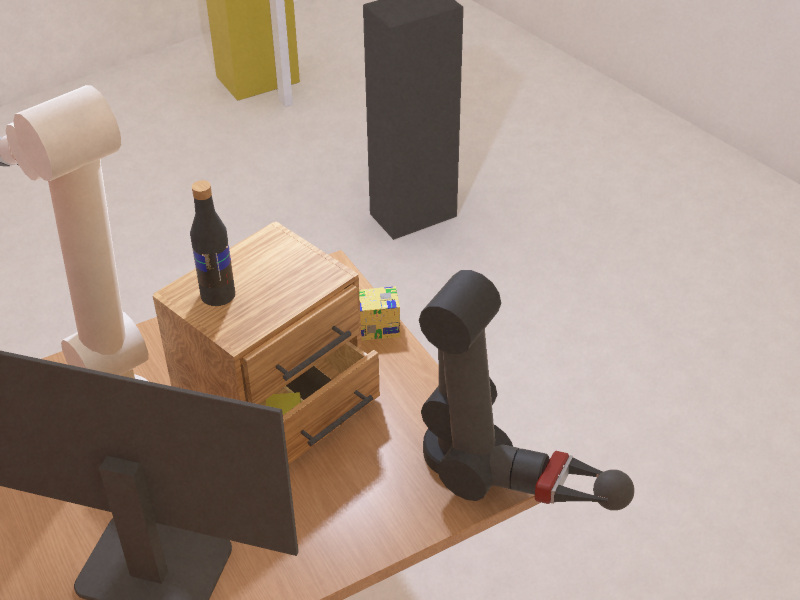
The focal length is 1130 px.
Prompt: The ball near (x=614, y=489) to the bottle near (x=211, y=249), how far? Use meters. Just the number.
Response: 0.76

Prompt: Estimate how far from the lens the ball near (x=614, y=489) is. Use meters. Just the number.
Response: 1.82

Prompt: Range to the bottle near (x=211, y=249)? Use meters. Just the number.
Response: 1.84

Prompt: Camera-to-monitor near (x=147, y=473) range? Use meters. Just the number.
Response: 1.67

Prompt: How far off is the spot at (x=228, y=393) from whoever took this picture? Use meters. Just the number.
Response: 1.93

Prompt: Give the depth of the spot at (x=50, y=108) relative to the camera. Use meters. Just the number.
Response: 1.59

